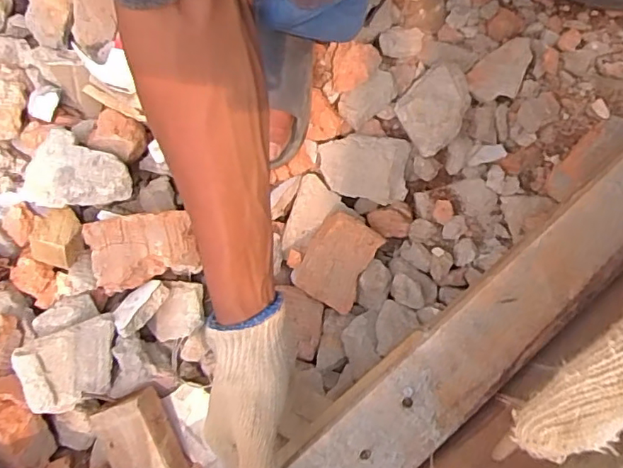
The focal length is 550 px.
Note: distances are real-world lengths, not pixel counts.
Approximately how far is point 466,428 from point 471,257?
7.81 inches

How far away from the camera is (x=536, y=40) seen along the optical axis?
0.566m

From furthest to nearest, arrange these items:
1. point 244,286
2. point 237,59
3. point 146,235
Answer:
1. point 146,235
2. point 244,286
3. point 237,59

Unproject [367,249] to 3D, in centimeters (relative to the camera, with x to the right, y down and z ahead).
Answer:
(5.2, 1.5, 51.8)

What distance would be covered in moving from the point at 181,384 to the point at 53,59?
0.365 meters

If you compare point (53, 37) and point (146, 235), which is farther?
point (53, 37)

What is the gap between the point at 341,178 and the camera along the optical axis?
0.546 metres

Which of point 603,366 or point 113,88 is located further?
point 113,88

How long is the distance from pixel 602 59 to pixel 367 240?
30.2 cm

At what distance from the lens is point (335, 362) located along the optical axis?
1.714 feet

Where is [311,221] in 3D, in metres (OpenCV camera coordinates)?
(0.000, -0.012, 0.549)

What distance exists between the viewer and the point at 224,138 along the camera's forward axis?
0.335 m

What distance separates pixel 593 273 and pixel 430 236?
0.175 m

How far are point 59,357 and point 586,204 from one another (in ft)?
1.516

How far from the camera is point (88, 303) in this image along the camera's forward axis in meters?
0.544

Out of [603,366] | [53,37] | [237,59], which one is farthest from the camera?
[53,37]

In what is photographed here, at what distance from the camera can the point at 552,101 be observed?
54.0 cm

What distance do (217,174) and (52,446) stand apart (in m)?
0.370

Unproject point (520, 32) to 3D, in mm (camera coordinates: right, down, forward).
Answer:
(218, -210, 572)

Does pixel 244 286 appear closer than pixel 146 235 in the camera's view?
Yes

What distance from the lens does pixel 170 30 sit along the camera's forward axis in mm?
300

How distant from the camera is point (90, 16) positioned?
1.851ft

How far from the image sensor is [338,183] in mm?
547
